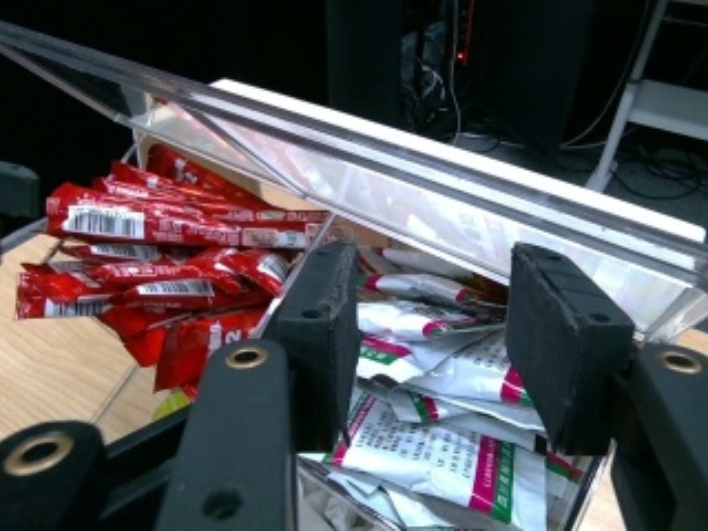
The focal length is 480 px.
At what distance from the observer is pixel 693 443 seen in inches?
2.05

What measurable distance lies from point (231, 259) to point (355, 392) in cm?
7.6

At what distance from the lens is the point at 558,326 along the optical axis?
7.9cm

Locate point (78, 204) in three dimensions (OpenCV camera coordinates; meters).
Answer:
(-0.124, -0.027, 0.227)

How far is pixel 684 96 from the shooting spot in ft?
4.767

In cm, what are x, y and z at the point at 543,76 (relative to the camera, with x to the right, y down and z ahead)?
(62.2, -62.2, 152.7)

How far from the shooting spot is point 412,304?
191 millimetres

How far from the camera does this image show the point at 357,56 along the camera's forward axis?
1.351 metres

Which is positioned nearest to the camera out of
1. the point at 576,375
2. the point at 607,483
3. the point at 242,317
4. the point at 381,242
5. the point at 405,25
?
the point at 576,375

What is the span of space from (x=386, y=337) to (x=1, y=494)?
0.146 m

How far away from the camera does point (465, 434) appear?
17.8 cm

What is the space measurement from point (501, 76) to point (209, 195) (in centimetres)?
173.3

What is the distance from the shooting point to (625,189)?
1.702 metres

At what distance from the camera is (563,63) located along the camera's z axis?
1426 mm

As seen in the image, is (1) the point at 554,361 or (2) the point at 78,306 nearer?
(1) the point at 554,361

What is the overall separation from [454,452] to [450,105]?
1.915 meters

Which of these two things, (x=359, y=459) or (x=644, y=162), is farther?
(x=644, y=162)
